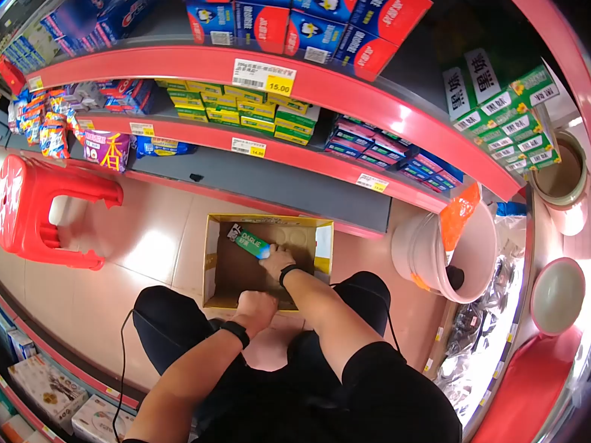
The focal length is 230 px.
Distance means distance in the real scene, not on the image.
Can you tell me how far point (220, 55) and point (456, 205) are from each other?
1.745ft

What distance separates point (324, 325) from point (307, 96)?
0.334m

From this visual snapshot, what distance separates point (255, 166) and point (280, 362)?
67.5cm

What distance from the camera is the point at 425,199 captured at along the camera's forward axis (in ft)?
1.435

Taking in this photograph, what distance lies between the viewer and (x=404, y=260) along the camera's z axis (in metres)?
0.763

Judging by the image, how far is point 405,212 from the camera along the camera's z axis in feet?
2.557

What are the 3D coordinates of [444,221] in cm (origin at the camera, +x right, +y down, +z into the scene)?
(35.5, -0.2, 46.7)

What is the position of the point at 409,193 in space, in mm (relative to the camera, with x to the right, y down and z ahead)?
(237, -58, 439)

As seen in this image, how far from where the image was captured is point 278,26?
139mm

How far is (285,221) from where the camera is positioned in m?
0.632

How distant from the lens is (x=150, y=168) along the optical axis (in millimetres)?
603

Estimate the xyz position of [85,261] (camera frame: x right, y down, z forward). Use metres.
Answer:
(-0.821, 0.157, 0.614)

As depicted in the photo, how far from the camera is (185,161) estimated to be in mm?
615

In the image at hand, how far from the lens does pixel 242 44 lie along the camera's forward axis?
0.162 m

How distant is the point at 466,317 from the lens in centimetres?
67.9
